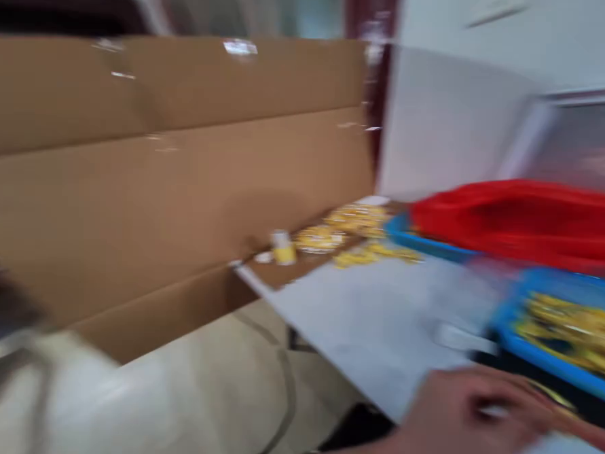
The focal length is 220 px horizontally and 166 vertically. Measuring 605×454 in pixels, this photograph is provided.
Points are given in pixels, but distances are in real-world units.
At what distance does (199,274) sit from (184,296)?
0.079 meters

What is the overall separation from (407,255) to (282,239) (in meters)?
0.278

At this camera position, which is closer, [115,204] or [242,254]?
[115,204]

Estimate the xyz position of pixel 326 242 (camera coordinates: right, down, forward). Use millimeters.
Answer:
(57, 49, 502)

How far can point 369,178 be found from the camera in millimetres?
751

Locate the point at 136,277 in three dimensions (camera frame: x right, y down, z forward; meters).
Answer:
(-0.323, 0.131, 0.441)

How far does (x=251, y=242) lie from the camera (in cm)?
52.9

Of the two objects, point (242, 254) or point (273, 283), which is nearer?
point (273, 283)

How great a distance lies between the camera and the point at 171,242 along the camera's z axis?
441mm

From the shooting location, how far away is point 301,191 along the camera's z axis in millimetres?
596

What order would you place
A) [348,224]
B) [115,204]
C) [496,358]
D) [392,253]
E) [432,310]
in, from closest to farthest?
[496,358], [432,310], [115,204], [392,253], [348,224]

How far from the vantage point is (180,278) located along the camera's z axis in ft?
1.533

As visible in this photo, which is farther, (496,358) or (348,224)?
(348,224)

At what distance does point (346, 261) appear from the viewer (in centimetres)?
47.7

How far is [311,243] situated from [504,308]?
1.210ft

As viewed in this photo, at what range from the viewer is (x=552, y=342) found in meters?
0.276

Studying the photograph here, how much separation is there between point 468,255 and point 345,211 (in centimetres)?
29.1

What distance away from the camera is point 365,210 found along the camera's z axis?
526 millimetres

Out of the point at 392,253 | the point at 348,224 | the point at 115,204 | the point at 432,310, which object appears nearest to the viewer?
the point at 432,310

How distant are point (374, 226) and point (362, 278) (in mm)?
187

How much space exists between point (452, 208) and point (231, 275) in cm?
51.8

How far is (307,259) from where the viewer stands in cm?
49.6

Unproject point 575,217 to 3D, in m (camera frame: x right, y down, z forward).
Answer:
(0.498, -0.024, 0.371)
